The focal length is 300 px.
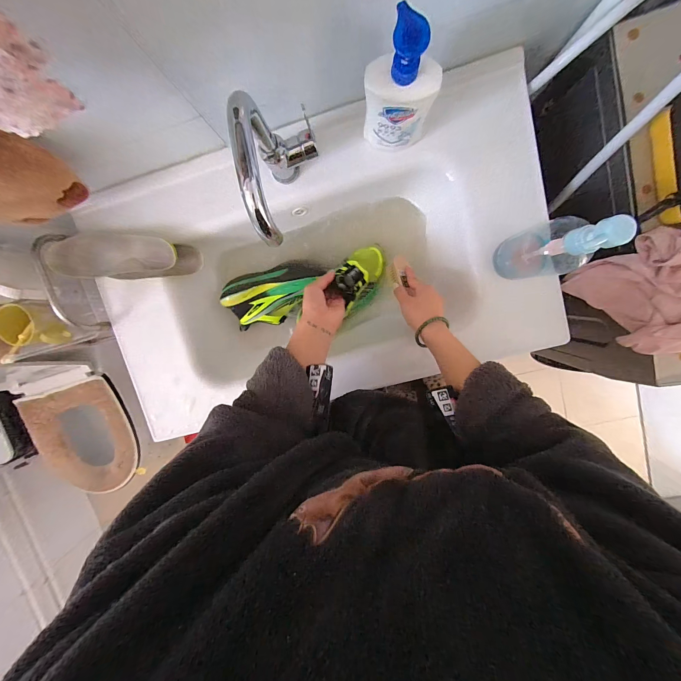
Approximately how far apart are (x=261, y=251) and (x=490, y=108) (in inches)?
17.82

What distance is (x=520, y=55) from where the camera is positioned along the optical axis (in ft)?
1.476

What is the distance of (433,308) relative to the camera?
48.1 cm

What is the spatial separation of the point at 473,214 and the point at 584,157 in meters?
0.184

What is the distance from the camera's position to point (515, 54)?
1.473 ft

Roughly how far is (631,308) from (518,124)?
0.331 m

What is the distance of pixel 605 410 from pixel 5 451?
7.910ft

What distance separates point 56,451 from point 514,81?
5.210 feet

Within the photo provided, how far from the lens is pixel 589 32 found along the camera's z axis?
1.337 feet

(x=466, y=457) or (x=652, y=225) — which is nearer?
(x=466, y=457)

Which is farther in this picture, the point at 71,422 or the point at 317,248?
the point at 71,422

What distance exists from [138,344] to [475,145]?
2.241 ft

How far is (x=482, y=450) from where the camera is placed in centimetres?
35.4

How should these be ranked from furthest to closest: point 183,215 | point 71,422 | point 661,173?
point 71,422
point 183,215
point 661,173

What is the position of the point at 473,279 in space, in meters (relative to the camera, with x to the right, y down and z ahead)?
(0.235, -0.108, 0.525)

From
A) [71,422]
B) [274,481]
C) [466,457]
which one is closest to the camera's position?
[274,481]

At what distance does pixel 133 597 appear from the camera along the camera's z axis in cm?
17.2

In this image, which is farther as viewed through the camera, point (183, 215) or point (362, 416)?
point (183, 215)

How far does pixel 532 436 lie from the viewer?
0.333 meters

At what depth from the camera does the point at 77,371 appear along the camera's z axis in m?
1.038

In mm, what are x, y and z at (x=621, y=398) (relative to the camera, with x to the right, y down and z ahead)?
(1165, 242, 1226)

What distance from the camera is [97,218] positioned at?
1.635ft

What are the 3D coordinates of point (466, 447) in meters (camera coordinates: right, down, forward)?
(0.155, 0.132, 0.364)
